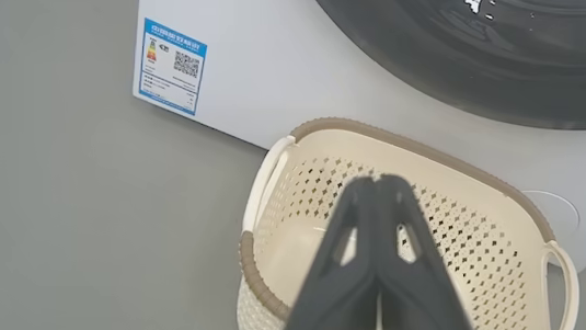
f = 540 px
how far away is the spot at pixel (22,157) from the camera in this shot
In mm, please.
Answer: Maybe 542 millimetres.
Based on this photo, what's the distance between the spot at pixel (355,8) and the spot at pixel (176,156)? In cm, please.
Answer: roughly 27.4 centimetres
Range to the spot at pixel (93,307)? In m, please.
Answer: Roughly 0.475 metres.
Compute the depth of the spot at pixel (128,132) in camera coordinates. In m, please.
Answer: The depth is 0.596 metres.
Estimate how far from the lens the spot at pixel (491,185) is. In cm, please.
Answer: 52.4 centimetres.
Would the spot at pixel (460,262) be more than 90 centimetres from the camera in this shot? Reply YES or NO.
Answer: NO
